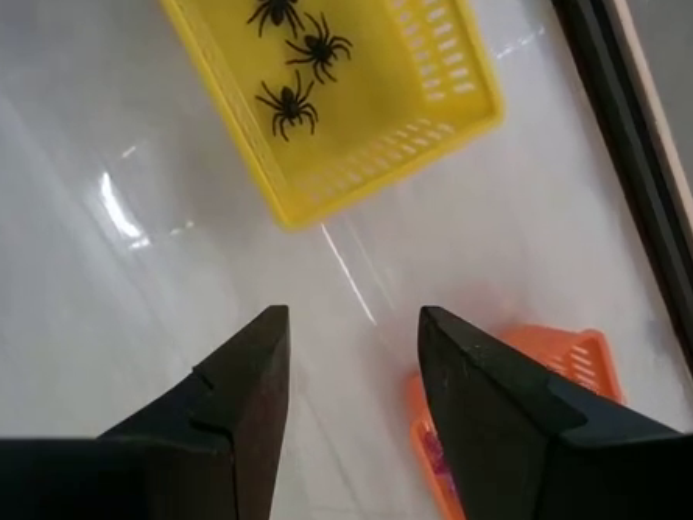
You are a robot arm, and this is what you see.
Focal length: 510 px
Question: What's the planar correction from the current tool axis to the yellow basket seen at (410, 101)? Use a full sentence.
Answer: Aiming the tool tip at the yellow basket seen at (410, 101) without moving forward requires 1.5 inches right and 1.4 inches up.

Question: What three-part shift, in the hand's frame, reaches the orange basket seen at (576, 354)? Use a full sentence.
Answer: Reaching the orange basket seen at (576, 354) means the fingers travel 5.2 inches right, 3.9 inches down and 5.8 inches forward.

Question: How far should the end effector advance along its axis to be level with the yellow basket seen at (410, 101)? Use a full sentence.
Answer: Measured along the approach axis, the fingertips are short of the yellow basket seen at (410, 101) by 7.2 inches.

